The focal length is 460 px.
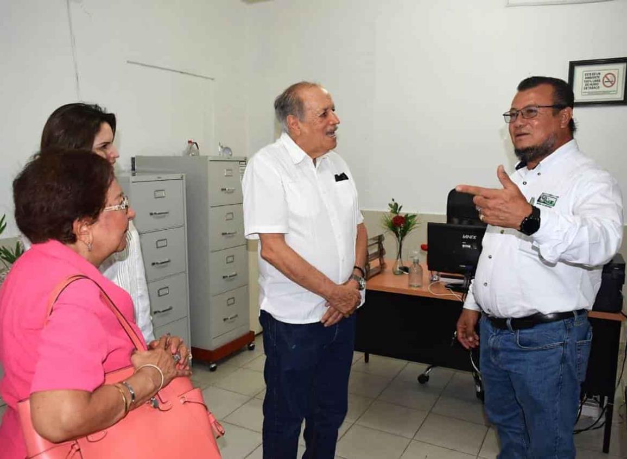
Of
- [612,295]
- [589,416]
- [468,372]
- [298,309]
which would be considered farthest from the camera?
[468,372]

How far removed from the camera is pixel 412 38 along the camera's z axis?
4.12m

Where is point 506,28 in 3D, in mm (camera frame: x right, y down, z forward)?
(1598, -1666, 3811)

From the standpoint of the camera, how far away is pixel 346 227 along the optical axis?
2006mm

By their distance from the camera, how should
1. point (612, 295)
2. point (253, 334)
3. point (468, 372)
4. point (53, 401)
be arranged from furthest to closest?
1. point (253, 334)
2. point (468, 372)
3. point (612, 295)
4. point (53, 401)

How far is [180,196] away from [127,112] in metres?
0.81

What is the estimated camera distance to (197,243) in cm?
369

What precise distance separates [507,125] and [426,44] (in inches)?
39.9

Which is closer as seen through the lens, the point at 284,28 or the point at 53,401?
the point at 53,401

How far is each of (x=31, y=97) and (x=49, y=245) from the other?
7.80 feet

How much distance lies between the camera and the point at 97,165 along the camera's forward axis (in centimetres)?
114

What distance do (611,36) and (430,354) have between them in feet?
9.23

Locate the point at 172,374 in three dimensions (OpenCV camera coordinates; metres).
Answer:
(-0.36, 0.37, 1.18)

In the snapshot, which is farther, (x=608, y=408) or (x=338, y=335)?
(x=608, y=408)

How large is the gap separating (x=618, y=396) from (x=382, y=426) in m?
1.74

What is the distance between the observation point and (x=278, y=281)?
1.91 meters

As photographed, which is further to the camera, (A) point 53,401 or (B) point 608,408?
(B) point 608,408

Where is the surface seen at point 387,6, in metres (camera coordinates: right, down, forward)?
(0.67, -2.02, 4.18)

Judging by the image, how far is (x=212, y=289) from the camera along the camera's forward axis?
3.69 meters

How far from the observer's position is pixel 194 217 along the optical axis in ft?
12.1

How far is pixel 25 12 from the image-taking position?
287 cm

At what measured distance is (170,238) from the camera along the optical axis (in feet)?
11.1

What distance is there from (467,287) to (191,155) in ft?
8.17
